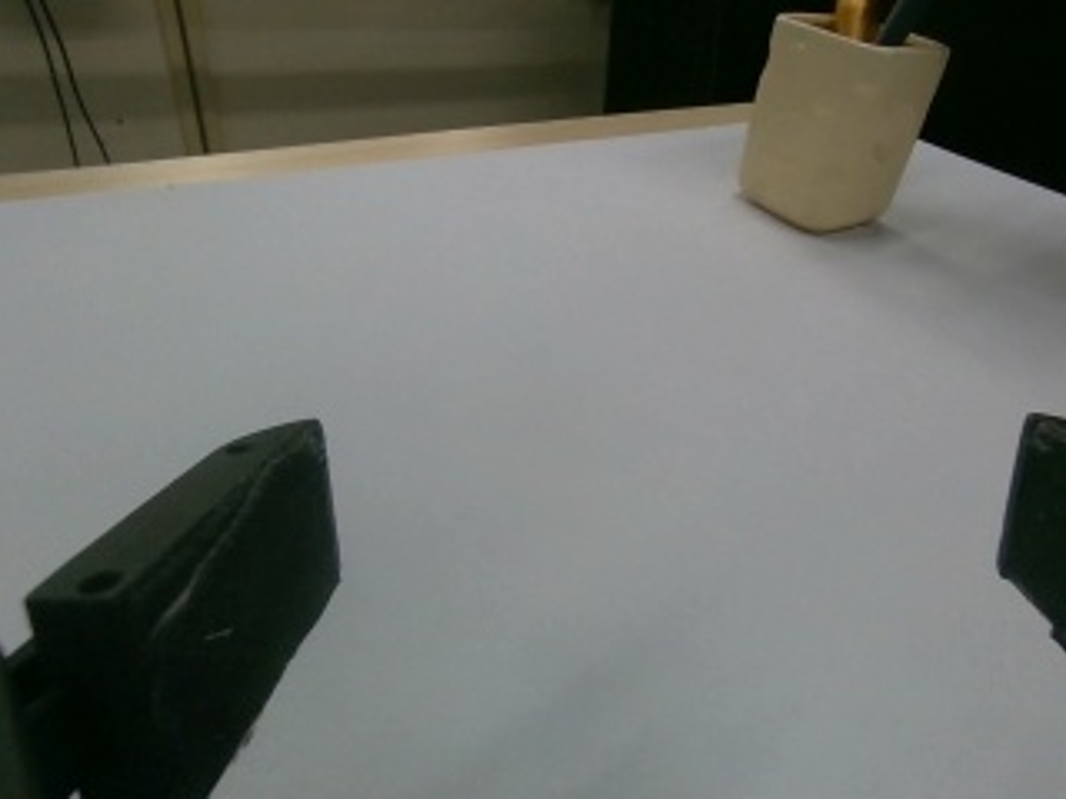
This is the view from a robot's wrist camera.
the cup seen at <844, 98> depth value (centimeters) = 39.4
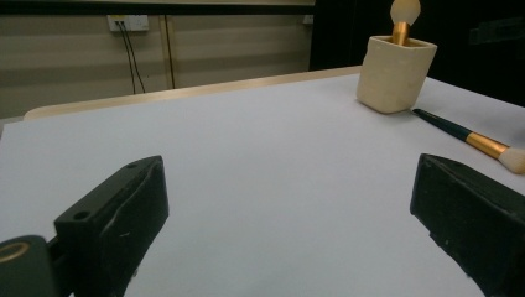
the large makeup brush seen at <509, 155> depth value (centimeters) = 33.3
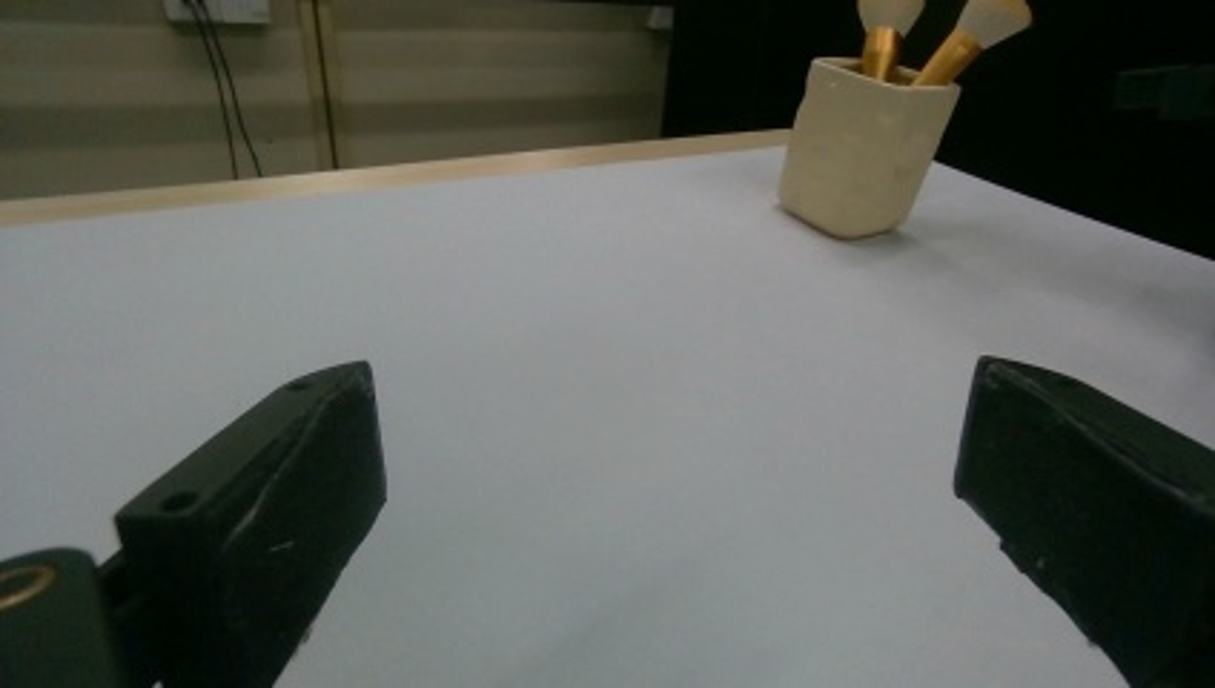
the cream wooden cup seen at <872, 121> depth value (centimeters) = 40.3
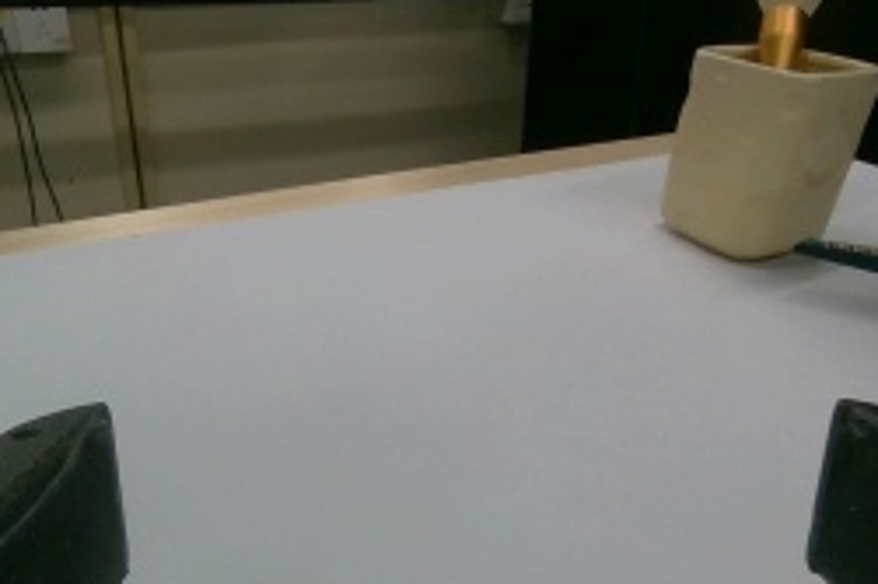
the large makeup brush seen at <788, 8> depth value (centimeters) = 44.3
